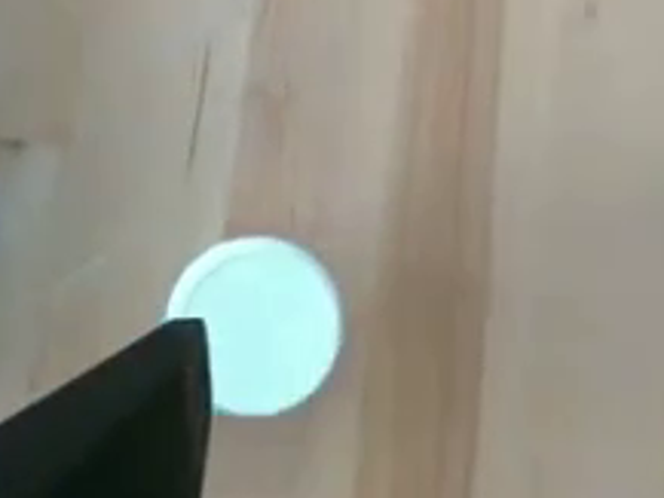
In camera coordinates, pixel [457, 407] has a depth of 28.2 centimeters.
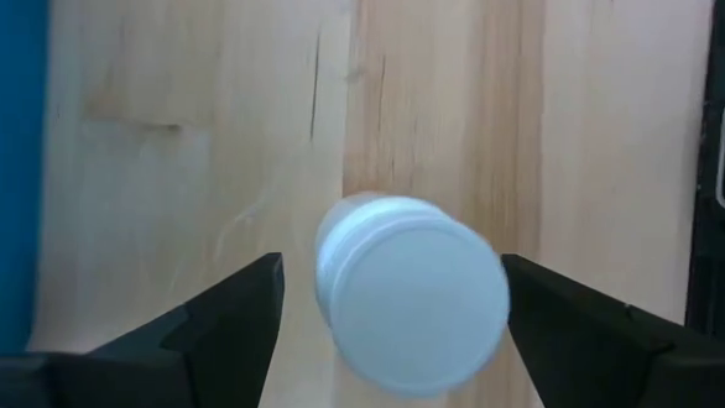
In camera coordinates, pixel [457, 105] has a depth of 14.8 centimeters.
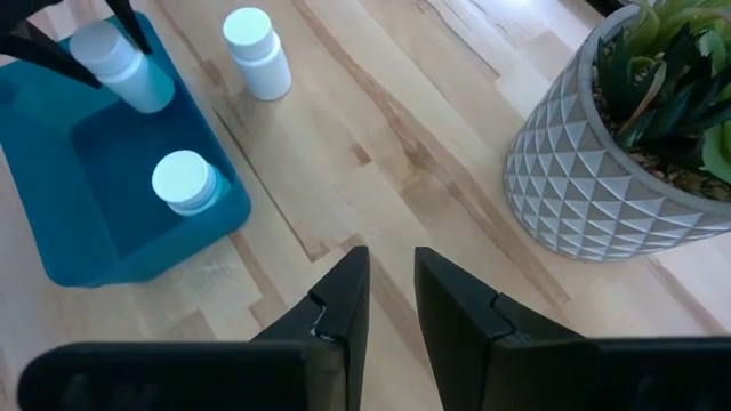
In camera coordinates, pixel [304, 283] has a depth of 28.0 centimeters.
